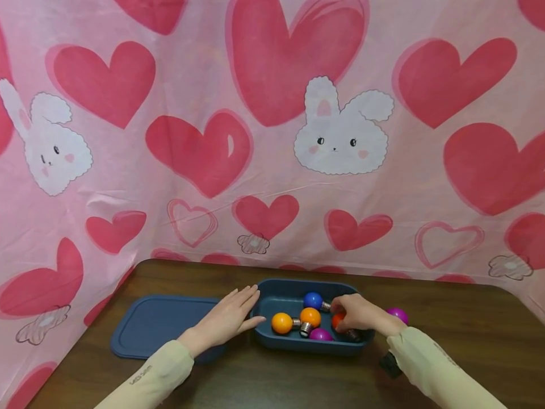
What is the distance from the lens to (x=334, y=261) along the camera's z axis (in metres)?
0.709

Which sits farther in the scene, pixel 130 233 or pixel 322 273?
pixel 322 273

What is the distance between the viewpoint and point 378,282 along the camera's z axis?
2.393ft

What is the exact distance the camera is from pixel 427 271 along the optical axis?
721mm

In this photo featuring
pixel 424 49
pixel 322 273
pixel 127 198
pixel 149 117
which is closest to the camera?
pixel 424 49

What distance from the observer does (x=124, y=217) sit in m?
0.602

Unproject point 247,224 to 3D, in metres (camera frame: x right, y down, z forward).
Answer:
(-0.063, 0.057, 0.667)

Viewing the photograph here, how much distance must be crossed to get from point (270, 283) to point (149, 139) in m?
0.469

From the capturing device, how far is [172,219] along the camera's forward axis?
68.4cm

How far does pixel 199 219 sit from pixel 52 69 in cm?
43.2

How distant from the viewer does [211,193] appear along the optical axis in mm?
612

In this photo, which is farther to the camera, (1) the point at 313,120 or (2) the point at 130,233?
(2) the point at 130,233

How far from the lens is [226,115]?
1.696 feet

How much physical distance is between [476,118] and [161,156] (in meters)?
0.611

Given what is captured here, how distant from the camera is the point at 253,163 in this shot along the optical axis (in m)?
0.561

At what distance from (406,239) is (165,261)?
0.675 meters

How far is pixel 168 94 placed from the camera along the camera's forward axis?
48.1 centimetres

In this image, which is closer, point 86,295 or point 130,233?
point 86,295

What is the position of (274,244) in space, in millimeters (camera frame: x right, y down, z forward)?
(5, 115, 692)

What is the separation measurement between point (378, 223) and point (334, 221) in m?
0.100

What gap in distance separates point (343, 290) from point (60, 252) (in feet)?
1.898

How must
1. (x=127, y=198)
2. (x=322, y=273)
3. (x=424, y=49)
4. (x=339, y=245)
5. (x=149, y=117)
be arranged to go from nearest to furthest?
1. (x=424, y=49)
2. (x=149, y=117)
3. (x=127, y=198)
4. (x=339, y=245)
5. (x=322, y=273)

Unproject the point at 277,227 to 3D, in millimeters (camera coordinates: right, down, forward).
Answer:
(12, 63, 665)
